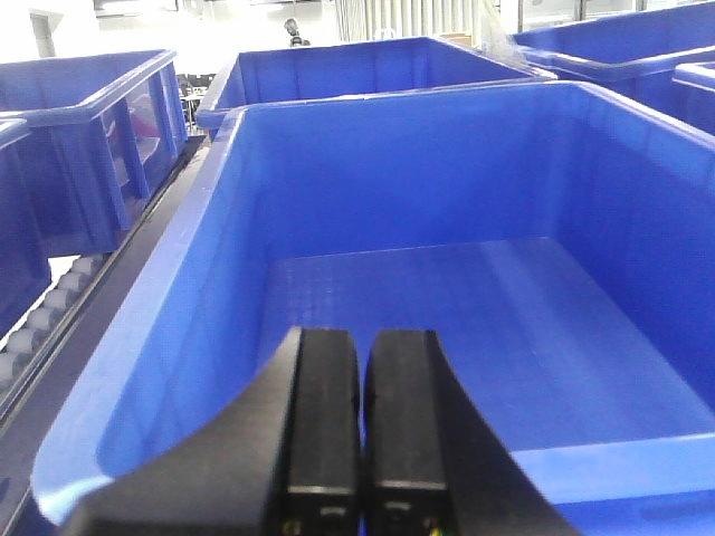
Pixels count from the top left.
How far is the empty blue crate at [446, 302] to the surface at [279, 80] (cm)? about 59.4 centimeters
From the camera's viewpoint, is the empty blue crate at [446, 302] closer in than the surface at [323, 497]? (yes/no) no
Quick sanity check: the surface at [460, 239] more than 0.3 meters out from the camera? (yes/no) yes
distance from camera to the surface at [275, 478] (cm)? about 6.8 centimeters
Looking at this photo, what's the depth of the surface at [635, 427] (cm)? about 34.5 centimeters
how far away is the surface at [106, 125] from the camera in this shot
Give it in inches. about 24.7 inches
